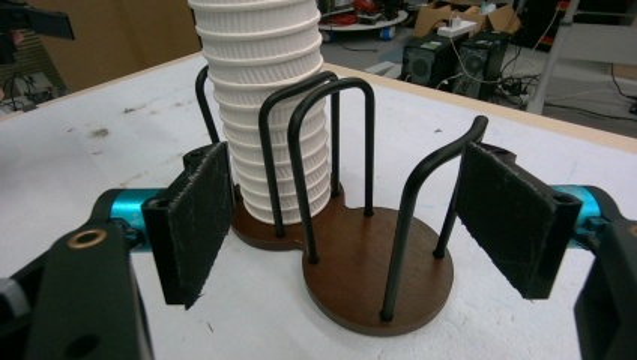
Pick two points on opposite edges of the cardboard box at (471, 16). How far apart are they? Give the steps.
True span ~ 68.0 cm
Edge pixels: (416, 19), (515, 14)
Span in the image = sqrt((515 - 416)**2 + (19 - 14)**2) = 99 px
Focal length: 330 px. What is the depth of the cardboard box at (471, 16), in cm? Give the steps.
Depth = focal length * true span / span in the image = 330 * 68.0 / 99 = 226.7 cm
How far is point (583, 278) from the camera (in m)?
0.223
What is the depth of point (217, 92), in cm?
21.3
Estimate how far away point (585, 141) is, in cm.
35.1
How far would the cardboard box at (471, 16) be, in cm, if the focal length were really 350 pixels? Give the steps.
Depth = focal length * true span / span in the image = 350 * 68.0 / 99 = 240.4 cm
